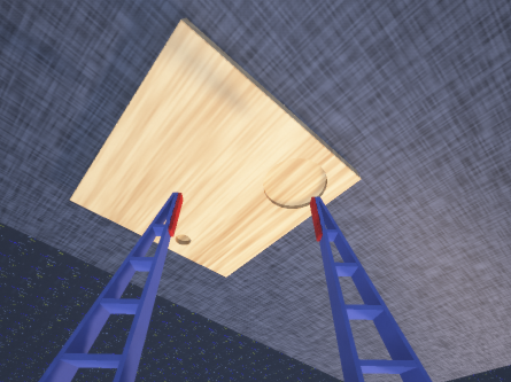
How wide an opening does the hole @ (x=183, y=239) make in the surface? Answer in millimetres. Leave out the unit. 12
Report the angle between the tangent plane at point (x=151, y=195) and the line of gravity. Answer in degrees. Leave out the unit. 90
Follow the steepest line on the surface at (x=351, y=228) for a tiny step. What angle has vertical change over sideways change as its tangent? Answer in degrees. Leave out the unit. 0
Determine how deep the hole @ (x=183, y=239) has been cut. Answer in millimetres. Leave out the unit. 4
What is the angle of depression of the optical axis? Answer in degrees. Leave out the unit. 51
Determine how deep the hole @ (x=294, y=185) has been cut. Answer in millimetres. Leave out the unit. 3
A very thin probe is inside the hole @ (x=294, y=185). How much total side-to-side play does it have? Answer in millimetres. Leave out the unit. 41
